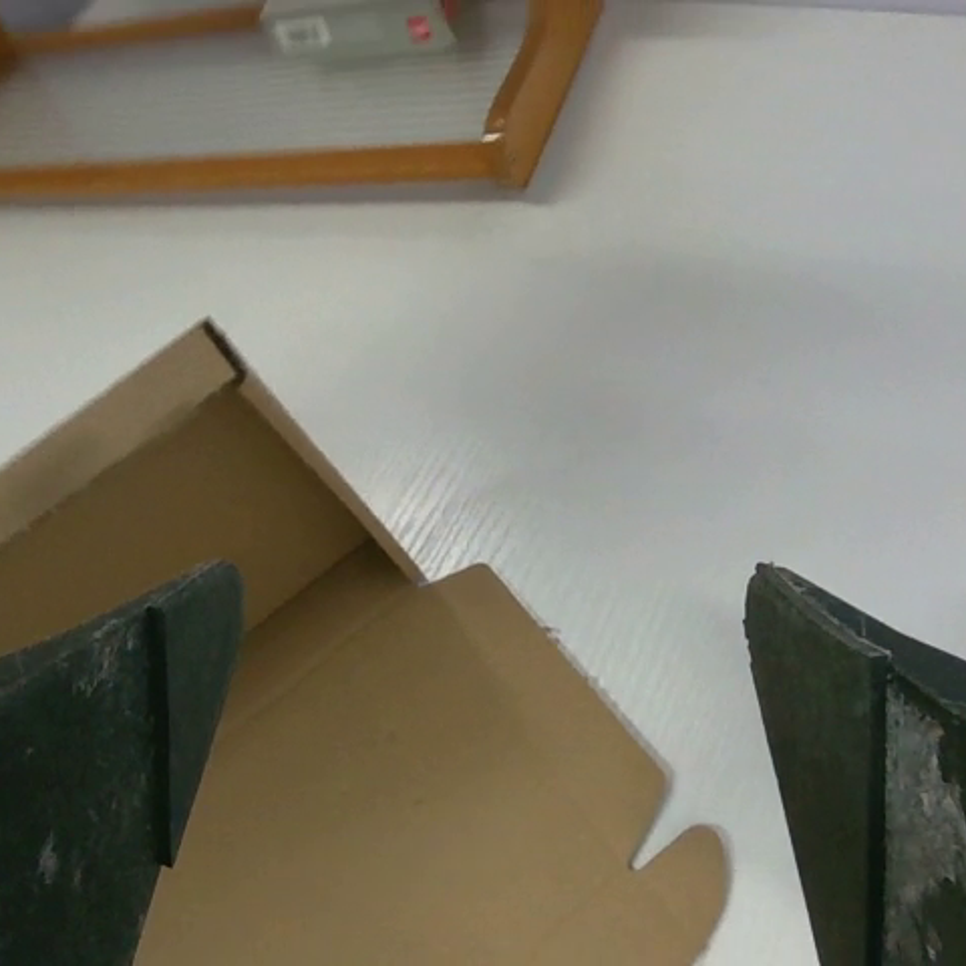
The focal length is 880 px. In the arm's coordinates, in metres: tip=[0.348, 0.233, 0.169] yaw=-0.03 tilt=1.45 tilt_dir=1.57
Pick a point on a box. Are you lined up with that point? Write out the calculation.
Box: pixel (363, 743)
Where the gripper would land if lowered straight down: (631, 802)
Gap right in the picture ≈ -0.094 m
Gap up in the picture ≈ 0.025 m
Picture right, in the arm's axes = (cos(yaw), sin(yaw)) = (cos(-0.03), sin(-0.03)) = (1.000, -0.030)
Picture up, in the arm's axes = (-sin(yaw), cos(yaw)) = (0.030, 1.000)
Move = gap right · picture right + gap up · picture up = -0.094 · (1.000, -0.030) + 0.025 · (0.030, 1.000) = (-0.093, 0.028) m
Target = tip + move = (0.348, 0.233) + (-0.093, 0.028) = (0.255, 0.261) m
Length of the move = √((-0.093)² + 0.028²) = 0.097 m
Lined up (within 0.02 m)? 0.097 ≥ 0.02, so no
